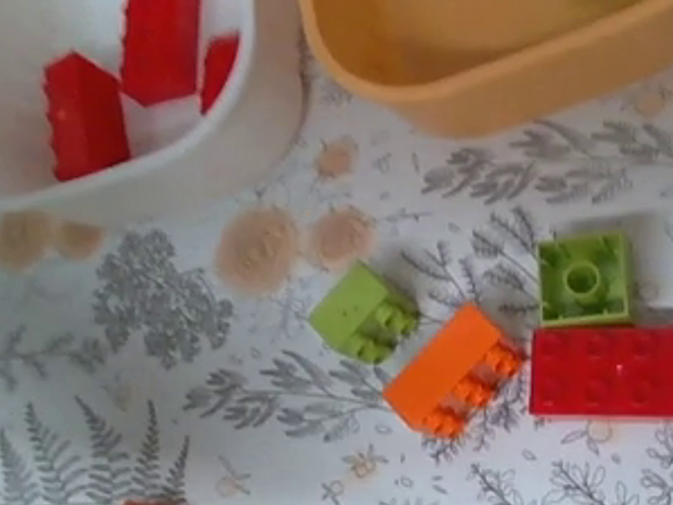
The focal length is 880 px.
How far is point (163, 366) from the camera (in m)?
0.401
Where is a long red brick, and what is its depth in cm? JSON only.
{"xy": [622, 368], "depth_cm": 30.6}
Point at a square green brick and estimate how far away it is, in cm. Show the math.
Position in the image: (584, 276)
Edge pixels: (583, 232), (588, 322)
Apparent size = √((588 − 583)² + (322 − 232)²) = 90 px
True size ≈ 3.3 cm
Distance = focal length × true size ÷ apparent size = 880 × 3.3 ÷ 90 = 32.3 cm
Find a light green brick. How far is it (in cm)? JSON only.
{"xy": [368, 309], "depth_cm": 33.3}
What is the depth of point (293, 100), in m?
0.387
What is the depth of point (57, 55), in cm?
45.8
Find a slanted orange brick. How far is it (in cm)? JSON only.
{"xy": [453, 368], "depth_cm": 31.6}
